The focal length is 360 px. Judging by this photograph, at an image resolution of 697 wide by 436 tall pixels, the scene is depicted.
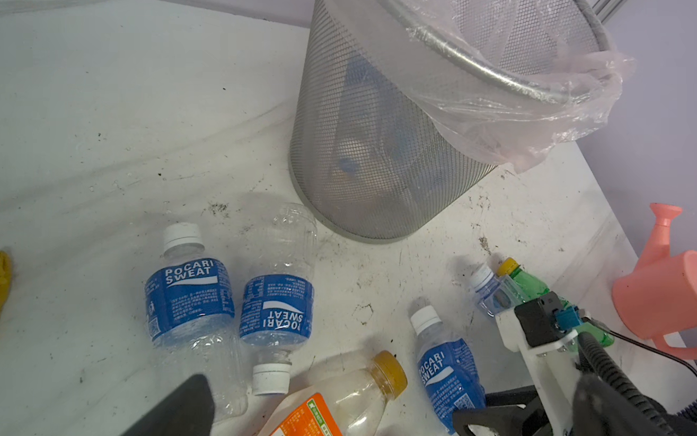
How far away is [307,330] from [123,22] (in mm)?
436

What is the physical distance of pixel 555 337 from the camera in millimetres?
248

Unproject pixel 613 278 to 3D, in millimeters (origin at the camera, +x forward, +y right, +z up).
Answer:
(560, 452, -97)

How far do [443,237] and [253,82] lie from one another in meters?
0.331

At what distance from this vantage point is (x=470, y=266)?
1.583ft

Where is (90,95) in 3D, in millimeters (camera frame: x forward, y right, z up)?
(430, -281, 128)

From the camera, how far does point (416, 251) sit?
1.533 ft

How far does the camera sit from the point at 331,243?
17.29 inches

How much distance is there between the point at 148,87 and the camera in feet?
1.494

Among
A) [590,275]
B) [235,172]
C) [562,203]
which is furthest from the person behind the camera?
[562,203]

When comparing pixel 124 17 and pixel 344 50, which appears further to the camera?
pixel 124 17

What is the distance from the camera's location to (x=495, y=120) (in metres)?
0.217

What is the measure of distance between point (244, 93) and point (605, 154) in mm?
735

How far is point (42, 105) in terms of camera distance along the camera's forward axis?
411mm

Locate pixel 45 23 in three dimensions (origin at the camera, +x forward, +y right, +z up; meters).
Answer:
(0.452, -0.346, 0.213)

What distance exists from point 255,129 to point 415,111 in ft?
0.928

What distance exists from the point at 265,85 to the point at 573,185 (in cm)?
57.5

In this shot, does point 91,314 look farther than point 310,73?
Yes

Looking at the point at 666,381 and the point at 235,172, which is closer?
the point at 235,172

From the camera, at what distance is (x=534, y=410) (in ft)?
0.866

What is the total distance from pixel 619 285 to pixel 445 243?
31.9cm

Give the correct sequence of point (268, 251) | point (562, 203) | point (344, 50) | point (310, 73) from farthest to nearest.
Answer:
1. point (562, 203)
2. point (268, 251)
3. point (310, 73)
4. point (344, 50)

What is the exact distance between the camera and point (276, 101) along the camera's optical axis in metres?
0.505
